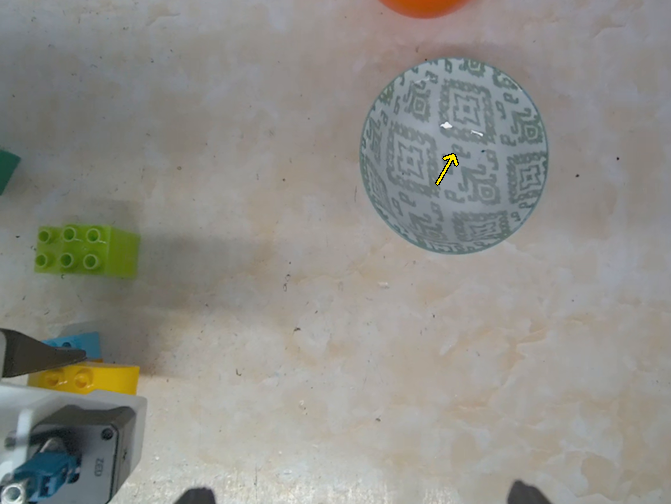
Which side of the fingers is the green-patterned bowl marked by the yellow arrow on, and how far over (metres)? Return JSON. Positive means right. {"right_m": 0.060}
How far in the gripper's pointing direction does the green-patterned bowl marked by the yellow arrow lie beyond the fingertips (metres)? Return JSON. {"estimate_m": 0.236}
